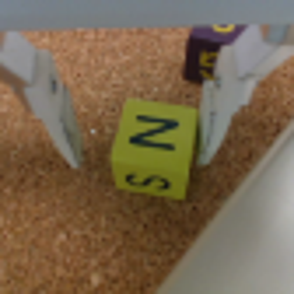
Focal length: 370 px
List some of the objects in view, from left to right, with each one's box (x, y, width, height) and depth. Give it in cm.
1. yellow-green letter cube: [112, 98, 84, 102], 16.4 cm
2. white plastic object: [158, 122, 136, 172], 22.0 cm
3. dark purple cube: [182, 24, 63, 60], 19.8 cm

